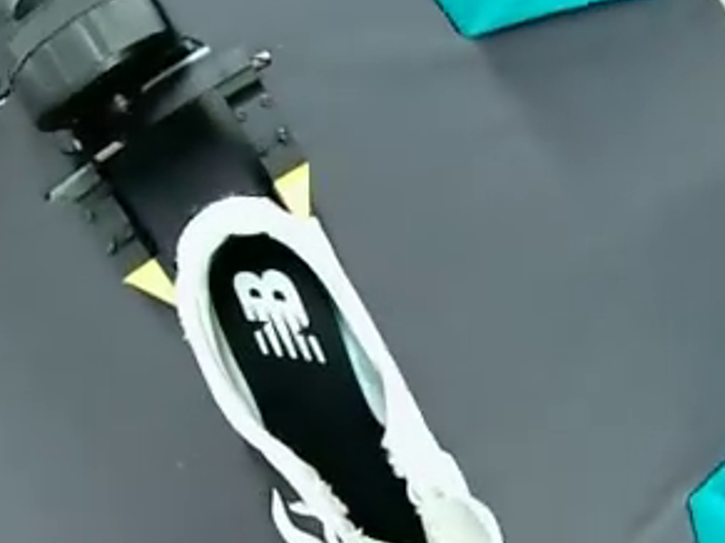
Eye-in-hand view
At what distance from the camera does the dark insole at pixel (312,379) appear? Tell me briefly. Close to 274 mm.
distance from camera to the spot at (397,123)? Tell me briefly. 332 mm or so.
Could you check which is nearer to the camera, the spot at (462,344) or the spot at (721,193)? Tell me briefly. The spot at (462,344) sits closer.
nearer the camera? the spot at (653,31) or the spot at (130,394)
Tell me briefly. The spot at (130,394) sits closer.
distance camera the spot at (210,494)
Tell me briefly. It's about 293 mm away.
